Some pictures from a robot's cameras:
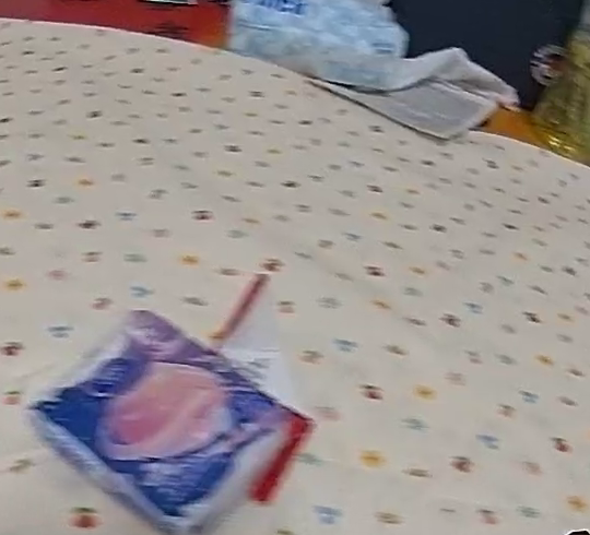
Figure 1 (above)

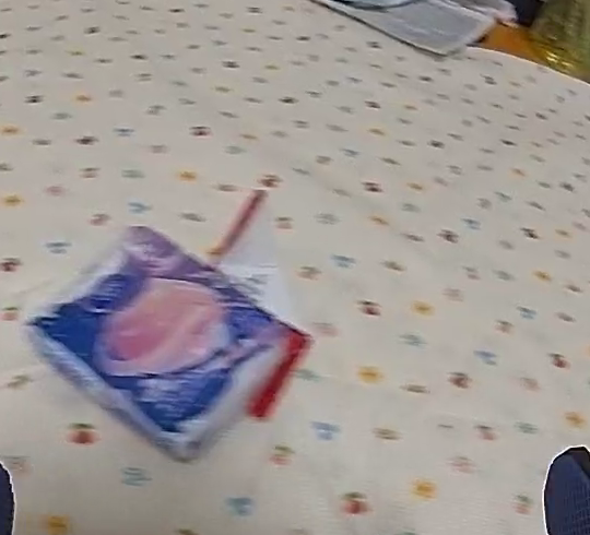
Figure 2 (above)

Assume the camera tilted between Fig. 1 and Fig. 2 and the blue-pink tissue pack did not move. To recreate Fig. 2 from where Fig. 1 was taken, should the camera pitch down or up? down
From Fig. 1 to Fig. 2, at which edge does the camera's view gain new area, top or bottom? bottom
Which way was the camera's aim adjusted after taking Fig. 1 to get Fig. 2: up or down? down
